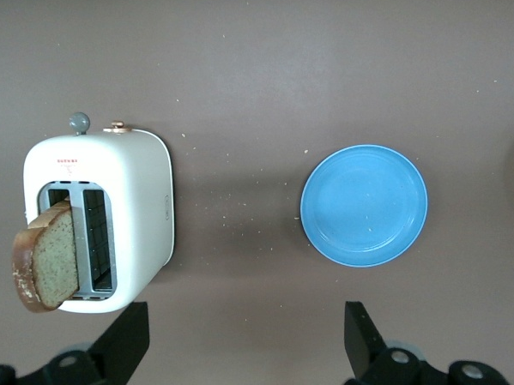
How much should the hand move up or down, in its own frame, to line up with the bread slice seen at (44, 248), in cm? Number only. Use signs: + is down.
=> 2
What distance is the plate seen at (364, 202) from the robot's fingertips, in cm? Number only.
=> 41
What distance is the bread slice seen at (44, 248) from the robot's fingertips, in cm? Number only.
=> 29
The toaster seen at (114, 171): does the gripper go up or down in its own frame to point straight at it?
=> up
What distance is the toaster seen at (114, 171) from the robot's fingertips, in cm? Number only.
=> 28
